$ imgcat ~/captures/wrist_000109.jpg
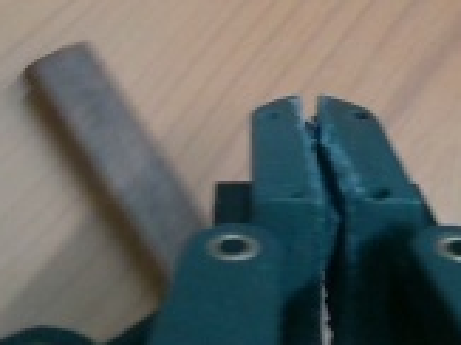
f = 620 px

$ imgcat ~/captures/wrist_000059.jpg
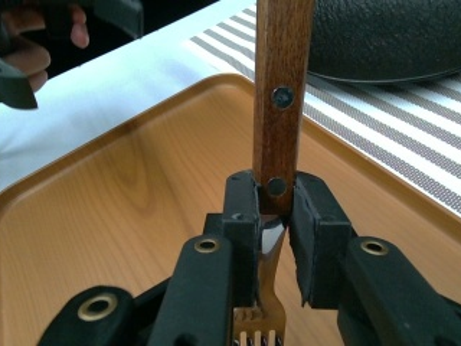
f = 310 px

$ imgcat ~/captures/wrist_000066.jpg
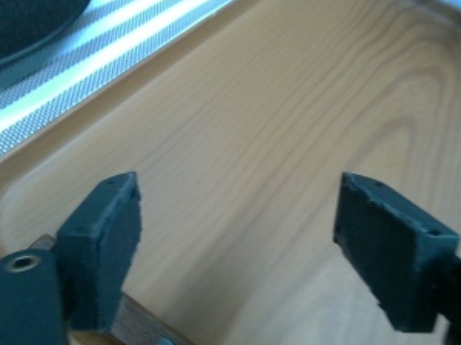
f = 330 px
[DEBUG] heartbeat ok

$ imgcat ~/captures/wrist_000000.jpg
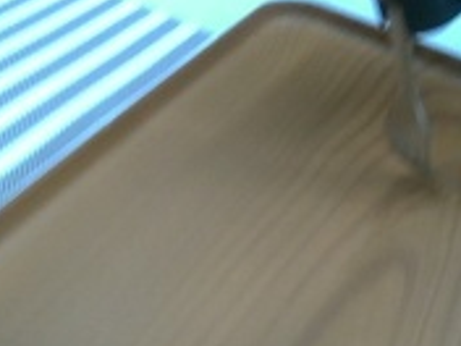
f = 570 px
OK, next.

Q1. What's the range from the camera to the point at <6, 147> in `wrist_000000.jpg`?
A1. 26.4 centimeters

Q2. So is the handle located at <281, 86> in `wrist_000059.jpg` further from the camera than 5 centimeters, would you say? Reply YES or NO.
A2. YES

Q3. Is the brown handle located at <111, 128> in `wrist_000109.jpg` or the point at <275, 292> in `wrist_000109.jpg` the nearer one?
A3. the point at <275, 292> in `wrist_000109.jpg`

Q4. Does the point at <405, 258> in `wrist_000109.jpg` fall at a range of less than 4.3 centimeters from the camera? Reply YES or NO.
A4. NO

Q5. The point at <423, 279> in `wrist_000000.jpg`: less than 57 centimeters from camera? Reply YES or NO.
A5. YES

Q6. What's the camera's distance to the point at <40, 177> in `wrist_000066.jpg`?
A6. 14.2 centimeters

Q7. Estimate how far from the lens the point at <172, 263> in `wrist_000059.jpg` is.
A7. 20.7 centimeters

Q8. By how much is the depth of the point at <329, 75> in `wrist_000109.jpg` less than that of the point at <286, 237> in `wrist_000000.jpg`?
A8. 8.1 centimeters

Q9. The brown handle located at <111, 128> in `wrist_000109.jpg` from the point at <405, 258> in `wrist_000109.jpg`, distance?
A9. 8.0 centimeters

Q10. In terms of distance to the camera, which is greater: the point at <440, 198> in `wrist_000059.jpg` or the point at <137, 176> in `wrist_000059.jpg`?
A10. the point at <137, 176> in `wrist_000059.jpg`

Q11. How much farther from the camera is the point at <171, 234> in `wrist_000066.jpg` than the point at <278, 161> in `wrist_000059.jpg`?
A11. 6.2 centimeters

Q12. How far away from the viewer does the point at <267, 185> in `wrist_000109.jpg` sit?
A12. 8.0 centimeters

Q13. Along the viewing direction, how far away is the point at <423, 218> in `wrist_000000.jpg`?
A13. 26.8 centimeters

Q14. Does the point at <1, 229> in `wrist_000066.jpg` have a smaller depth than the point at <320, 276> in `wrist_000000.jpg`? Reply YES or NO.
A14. YES

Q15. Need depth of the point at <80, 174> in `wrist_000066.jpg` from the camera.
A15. 14.8 centimeters

